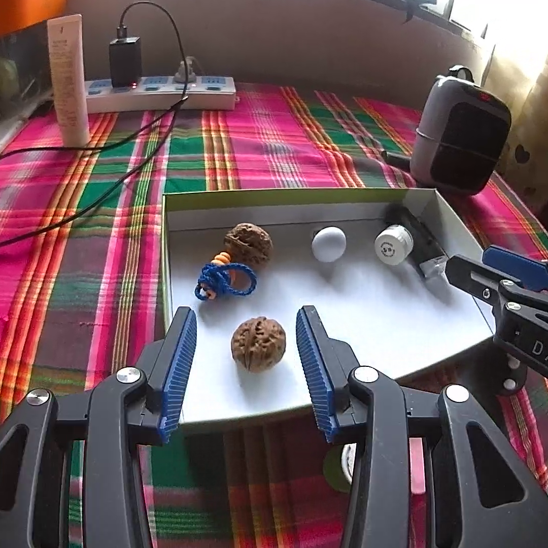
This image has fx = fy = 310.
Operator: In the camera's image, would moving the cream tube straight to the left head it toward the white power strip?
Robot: no
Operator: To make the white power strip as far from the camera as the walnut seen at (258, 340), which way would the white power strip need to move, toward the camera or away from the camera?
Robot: toward the camera
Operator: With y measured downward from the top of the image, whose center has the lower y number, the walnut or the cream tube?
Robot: the cream tube
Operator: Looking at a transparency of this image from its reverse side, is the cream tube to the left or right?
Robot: right
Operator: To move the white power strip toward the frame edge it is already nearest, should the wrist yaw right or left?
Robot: right
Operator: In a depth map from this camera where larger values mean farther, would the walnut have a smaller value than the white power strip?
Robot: yes
